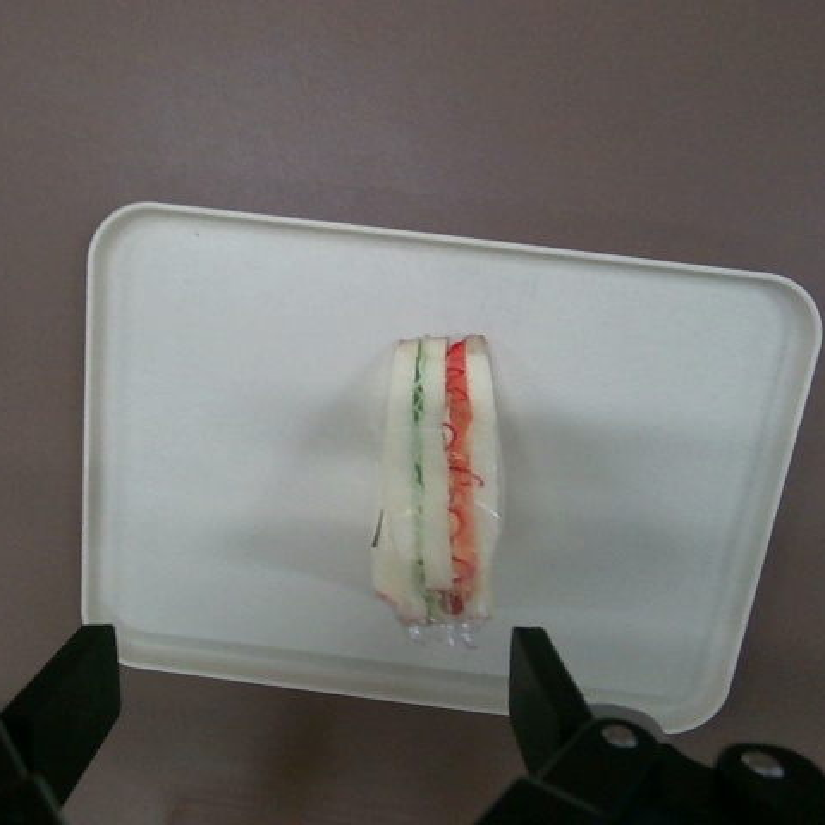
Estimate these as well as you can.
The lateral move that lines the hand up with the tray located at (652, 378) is 16.3 centimetres to the right.
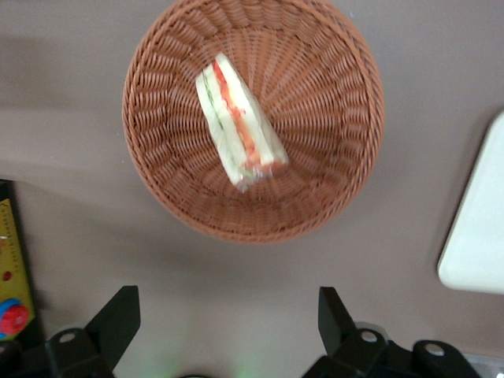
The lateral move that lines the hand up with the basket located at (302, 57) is 6.8 centimetres to the right.
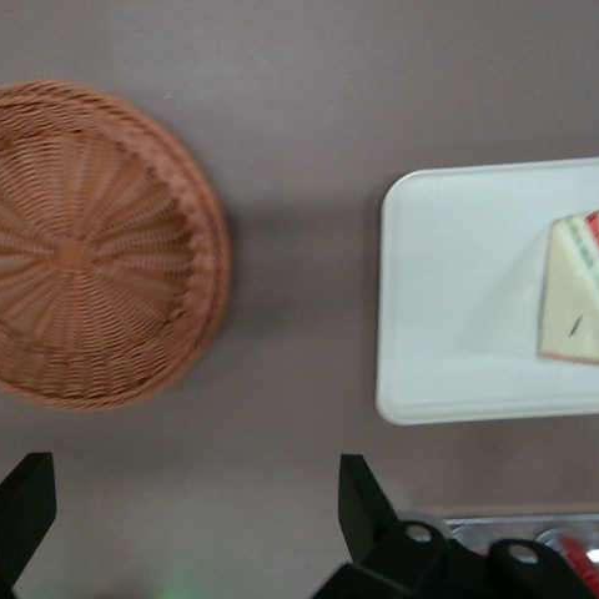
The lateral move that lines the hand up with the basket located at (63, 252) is 15.1 centimetres to the left.
